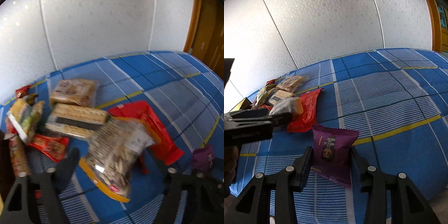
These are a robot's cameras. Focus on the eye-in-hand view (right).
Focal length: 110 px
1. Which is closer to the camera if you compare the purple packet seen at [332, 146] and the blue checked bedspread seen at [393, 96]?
purple packet
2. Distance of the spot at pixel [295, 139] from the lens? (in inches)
6.4
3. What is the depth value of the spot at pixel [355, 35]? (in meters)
0.343
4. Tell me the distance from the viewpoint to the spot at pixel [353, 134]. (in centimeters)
10.8
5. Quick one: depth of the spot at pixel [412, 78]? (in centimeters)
19.2
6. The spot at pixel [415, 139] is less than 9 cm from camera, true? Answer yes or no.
No
